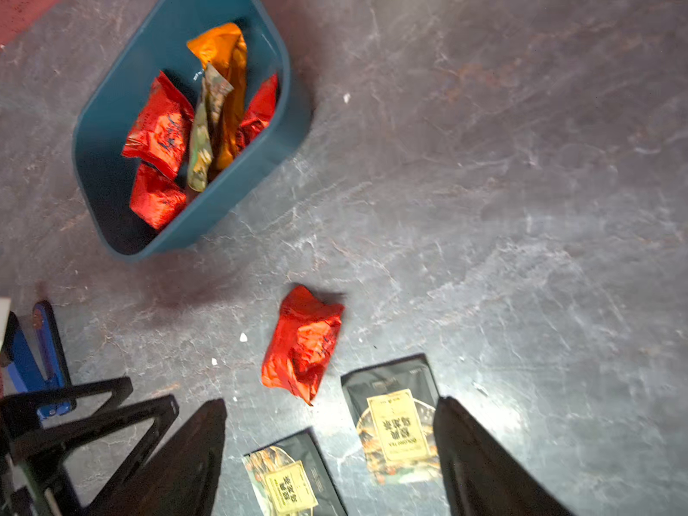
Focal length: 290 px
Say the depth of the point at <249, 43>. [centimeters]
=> approx. 28.1 centimeters
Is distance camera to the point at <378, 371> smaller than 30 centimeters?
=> yes
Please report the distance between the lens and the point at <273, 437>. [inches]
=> approx. 11.4 inches
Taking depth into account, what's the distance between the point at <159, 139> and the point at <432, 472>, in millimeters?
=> approx. 379 millimeters
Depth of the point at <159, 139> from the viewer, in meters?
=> approx. 0.281 meters
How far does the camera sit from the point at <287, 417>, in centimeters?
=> approx. 28.5 centimeters
